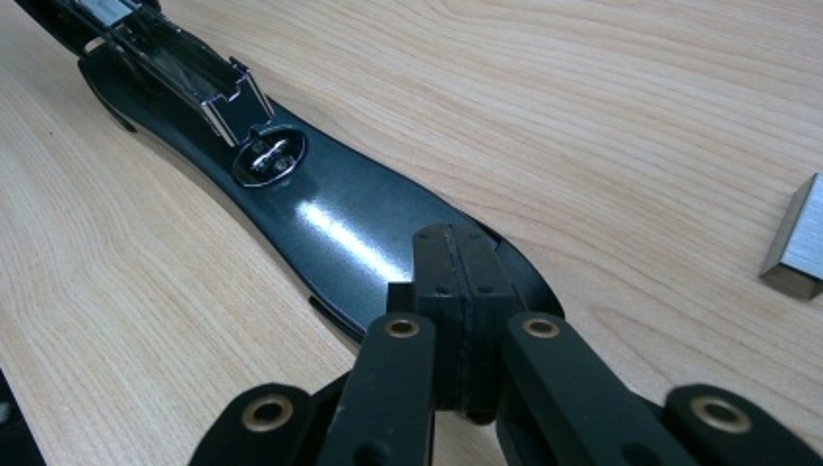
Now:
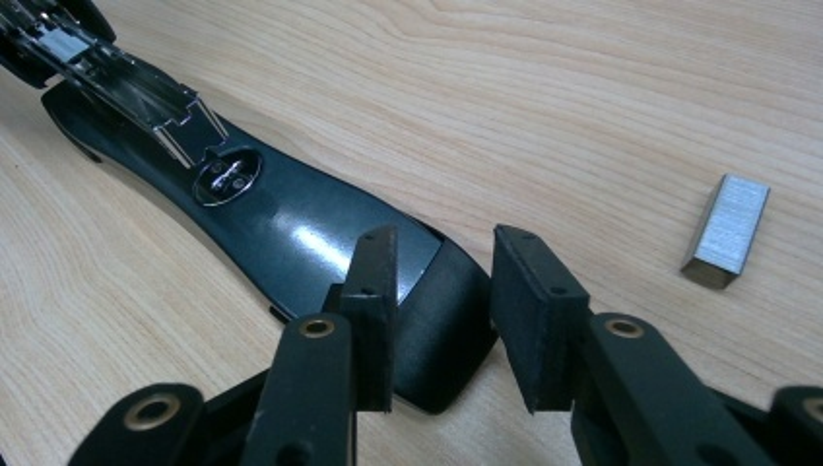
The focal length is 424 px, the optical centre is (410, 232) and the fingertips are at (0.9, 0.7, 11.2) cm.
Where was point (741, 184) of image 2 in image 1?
out of view
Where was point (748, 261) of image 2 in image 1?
out of view
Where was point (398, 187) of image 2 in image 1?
[445, 171]
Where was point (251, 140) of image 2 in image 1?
[295, 120]
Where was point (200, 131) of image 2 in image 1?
[248, 108]
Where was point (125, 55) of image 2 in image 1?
[169, 22]
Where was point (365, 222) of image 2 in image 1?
[416, 215]
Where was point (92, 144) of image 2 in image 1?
[129, 114]
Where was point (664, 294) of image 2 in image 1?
[741, 301]
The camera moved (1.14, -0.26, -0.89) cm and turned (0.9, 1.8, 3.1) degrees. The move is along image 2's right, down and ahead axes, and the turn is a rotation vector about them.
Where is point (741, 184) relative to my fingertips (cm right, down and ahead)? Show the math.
In image 1: out of view, so can't triangulate
Depth ≈ 13.1 cm
Right of the camera ≈ 10.4 cm
Down from the camera ≈ -1.5 cm
From the fingertips = (right, down, depth) - fingertips = (10.4, -1.5, 13.1) - (0.9, 0.7, 11.2) = (9.5, -2.2, 1.9) cm
Would closing now pinch that exact spot? no
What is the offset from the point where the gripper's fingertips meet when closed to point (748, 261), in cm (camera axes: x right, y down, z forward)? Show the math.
In image 1: out of view, so can't triangulate
Depth ≈ 12.8 cm
Right of the camera = (x - centre x) * depth / focal length = (748 - 410) * 12.8 / 424 = 10.2 cm
Down from the camera = (y - centre y) * depth / focal length = (261 - 232) * 12.8 / 424 = 0.9 cm
From the fingertips = (right, down, depth) - fingertips = (10.2, 0.9, 12.8) - (0.9, 0.7, 11.2) = (9.3, 0.2, 1.6) cm
Would closing now pinch that exact spot? no
